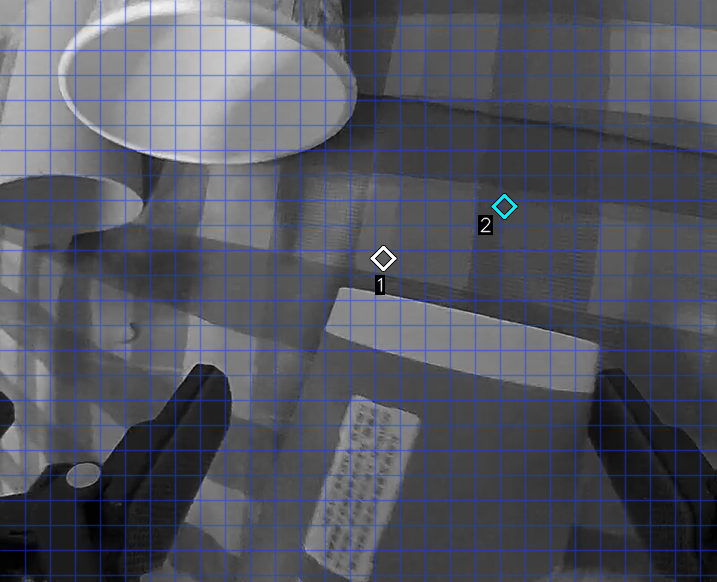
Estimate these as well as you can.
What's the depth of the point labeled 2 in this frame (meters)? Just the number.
0.134
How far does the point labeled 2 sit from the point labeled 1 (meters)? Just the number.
0.039
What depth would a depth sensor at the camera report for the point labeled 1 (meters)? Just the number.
0.151
